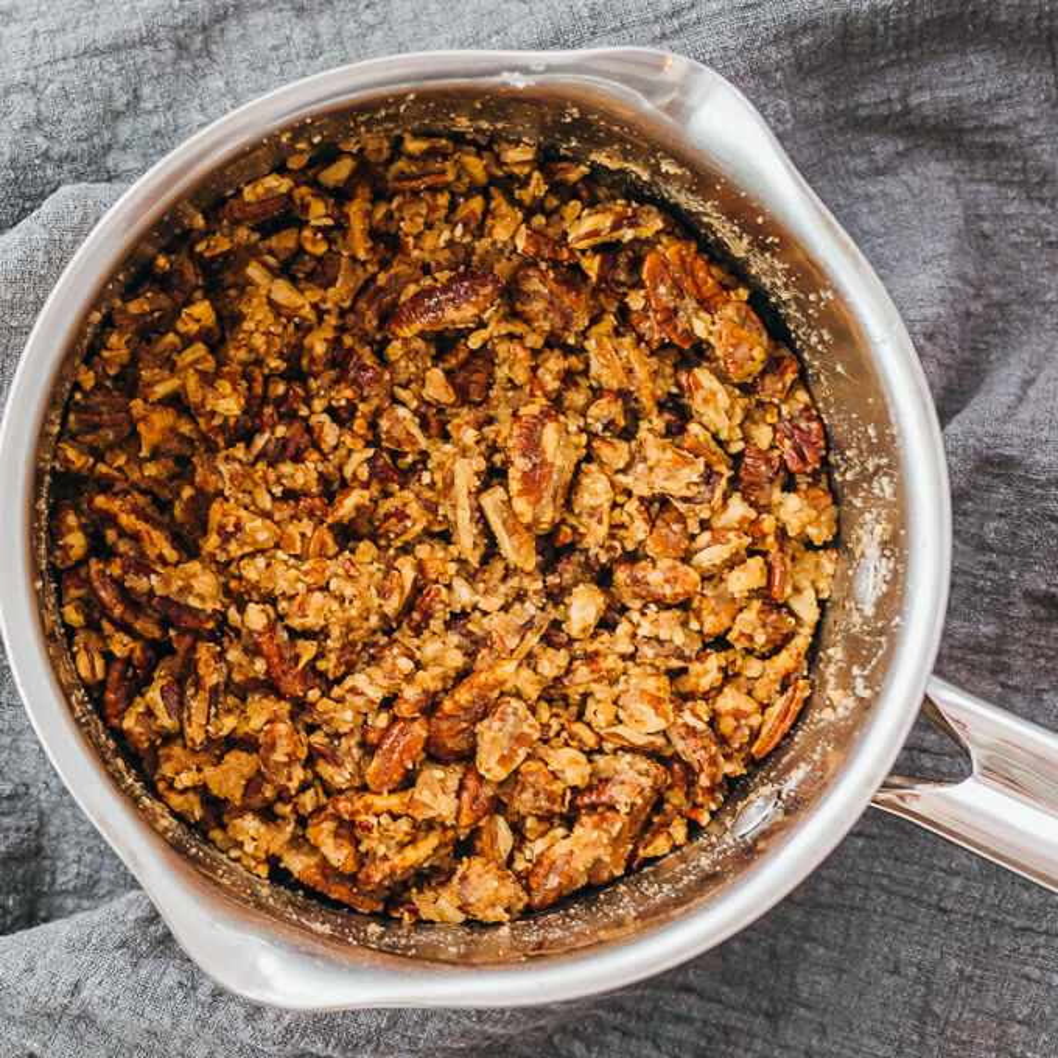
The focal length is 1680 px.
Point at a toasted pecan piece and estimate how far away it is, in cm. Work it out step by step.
Position in the image: (539, 465)
Edges: (539, 400), (539, 532)
Apparent span = 532 - 400 = 132 px
Real span ≈ 2.6 cm
Distance from the camera = focal length · real span / apparent span = 1680 · 2.6 / 132 = 33.1 cm
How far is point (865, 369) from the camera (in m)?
0.314
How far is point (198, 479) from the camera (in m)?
0.331
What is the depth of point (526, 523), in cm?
33.3
